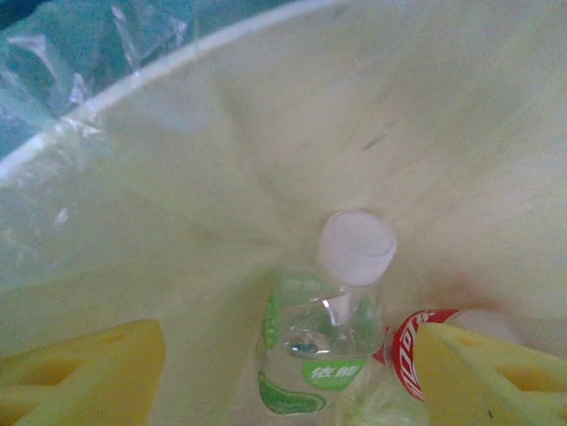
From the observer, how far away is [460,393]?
0.07 meters

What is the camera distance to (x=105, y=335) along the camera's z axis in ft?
0.26

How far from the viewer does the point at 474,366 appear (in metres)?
0.07

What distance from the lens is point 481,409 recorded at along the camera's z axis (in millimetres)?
63

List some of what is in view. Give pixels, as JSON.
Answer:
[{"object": "red-labelled bottle", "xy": [409, 351]}, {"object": "green label", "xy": [333, 374]}, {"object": "bin", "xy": [177, 222]}]

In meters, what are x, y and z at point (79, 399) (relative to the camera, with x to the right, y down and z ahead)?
(-0.035, 0.032, 0.059)

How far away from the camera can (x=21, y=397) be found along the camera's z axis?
58 mm

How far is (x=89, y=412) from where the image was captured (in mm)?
62

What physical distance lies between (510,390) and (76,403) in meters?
0.07

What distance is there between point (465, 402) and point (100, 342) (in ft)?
0.26

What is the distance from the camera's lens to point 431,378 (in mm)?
83

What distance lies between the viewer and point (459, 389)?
70mm

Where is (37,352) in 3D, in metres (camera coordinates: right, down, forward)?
(-0.051, 0.029, 0.071)
